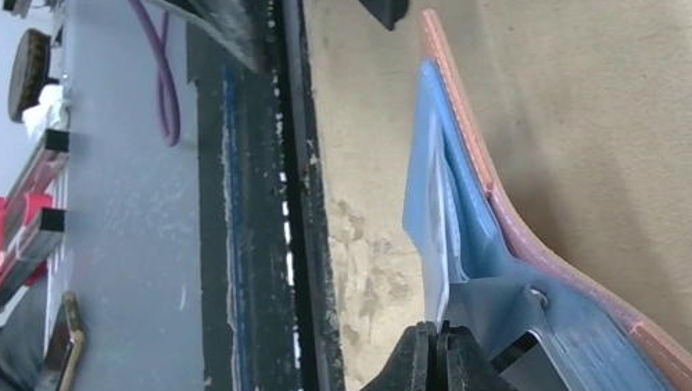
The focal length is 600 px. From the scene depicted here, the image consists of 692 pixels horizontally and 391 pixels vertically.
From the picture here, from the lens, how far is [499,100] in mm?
235

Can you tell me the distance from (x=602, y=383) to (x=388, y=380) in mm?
46

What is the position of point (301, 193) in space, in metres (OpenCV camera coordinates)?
(-0.024, -0.001, 0.356)

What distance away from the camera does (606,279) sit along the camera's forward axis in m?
0.184

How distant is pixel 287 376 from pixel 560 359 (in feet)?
0.780

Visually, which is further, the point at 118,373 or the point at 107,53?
the point at 107,53

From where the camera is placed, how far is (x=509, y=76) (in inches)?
9.11

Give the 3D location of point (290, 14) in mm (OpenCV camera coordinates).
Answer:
(-34, -115, 396)

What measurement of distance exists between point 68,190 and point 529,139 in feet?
2.331

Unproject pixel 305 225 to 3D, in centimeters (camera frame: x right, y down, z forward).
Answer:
(-2.1, 1.7, 34.7)

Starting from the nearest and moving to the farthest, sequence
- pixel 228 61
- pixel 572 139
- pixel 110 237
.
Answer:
pixel 572 139 < pixel 228 61 < pixel 110 237

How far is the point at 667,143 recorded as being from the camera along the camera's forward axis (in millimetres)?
173

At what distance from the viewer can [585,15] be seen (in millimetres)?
205

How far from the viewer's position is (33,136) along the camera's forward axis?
34.07 inches

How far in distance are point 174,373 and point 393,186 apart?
0.847ft

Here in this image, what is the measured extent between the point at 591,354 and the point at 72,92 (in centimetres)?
86.9

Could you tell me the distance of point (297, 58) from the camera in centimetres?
38.0

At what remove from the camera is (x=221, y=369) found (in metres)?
0.394

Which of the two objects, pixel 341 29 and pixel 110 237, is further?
pixel 110 237

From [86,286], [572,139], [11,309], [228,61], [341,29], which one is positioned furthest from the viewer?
[11,309]

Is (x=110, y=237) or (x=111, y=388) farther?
(x=110, y=237)

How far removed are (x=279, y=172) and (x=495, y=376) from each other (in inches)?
11.18

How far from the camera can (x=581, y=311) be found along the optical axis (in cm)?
11.7
